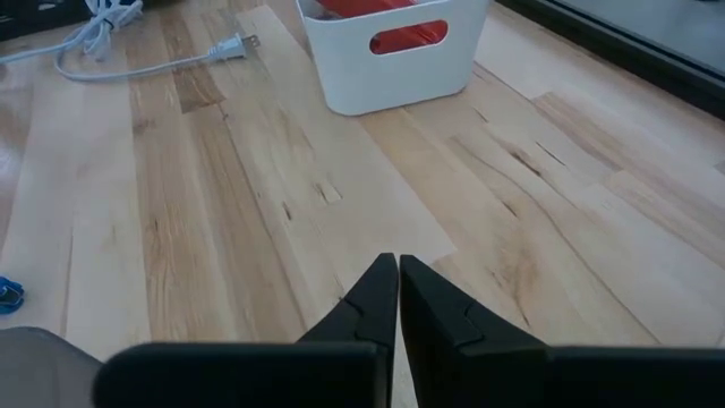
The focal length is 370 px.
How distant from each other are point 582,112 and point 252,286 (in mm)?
272

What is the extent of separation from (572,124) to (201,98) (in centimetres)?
31.8

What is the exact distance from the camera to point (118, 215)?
25.8 cm

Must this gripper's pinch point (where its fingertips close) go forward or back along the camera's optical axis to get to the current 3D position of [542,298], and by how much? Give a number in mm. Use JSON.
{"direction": "forward", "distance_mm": 85}

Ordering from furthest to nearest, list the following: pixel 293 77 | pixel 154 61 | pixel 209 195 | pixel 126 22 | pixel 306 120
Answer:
pixel 126 22, pixel 154 61, pixel 293 77, pixel 306 120, pixel 209 195

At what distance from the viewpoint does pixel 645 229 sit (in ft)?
0.706

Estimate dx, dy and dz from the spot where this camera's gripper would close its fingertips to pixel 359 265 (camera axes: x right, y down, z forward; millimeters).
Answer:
(-13, 15, 107)

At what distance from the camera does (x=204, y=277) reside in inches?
8.65

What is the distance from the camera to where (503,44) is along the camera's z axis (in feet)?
1.176

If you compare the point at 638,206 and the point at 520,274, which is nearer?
the point at 520,274

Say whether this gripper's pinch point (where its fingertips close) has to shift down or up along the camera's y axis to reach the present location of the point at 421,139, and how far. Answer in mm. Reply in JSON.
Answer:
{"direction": "up", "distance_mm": 70}

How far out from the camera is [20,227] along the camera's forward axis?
10.15 inches

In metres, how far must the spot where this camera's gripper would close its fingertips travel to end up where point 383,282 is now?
0.026

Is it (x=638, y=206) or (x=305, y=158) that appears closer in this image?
(x=638, y=206)

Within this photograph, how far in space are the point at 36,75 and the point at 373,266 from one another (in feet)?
1.624

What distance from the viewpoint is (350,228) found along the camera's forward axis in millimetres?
234

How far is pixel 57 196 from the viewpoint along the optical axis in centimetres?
27.4

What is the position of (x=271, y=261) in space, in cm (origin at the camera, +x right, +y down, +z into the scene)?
(-5.6, 3.2, 22.3)

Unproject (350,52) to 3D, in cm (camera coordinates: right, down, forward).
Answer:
(-1.0, -10.9, 25.8)

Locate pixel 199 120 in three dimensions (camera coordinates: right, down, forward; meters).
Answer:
(-0.143, -0.076, 0.321)

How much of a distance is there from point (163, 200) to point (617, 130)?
33.4 centimetres

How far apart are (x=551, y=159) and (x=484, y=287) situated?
4.55 inches

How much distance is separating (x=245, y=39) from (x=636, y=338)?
16.31 inches

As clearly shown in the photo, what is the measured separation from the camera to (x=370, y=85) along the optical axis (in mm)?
285

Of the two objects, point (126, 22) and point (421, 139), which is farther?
point (126, 22)

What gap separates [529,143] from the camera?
0.269m

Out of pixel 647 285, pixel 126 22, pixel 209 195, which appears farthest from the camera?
pixel 126 22
